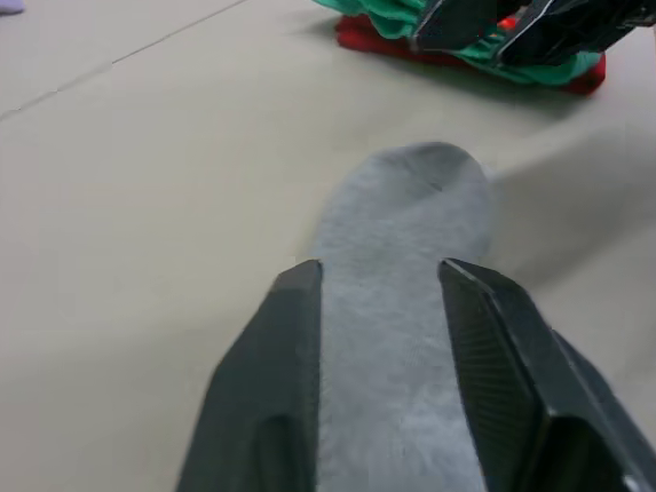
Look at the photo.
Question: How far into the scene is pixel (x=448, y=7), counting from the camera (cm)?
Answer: 18.4 cm

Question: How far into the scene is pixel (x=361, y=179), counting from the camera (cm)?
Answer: 24.4 cm

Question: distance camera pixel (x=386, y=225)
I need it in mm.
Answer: 216 mm

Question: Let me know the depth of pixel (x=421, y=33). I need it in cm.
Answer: 18.6 cm

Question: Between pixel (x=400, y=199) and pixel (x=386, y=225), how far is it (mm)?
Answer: 22 mm

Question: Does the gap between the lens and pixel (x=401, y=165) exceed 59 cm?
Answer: No

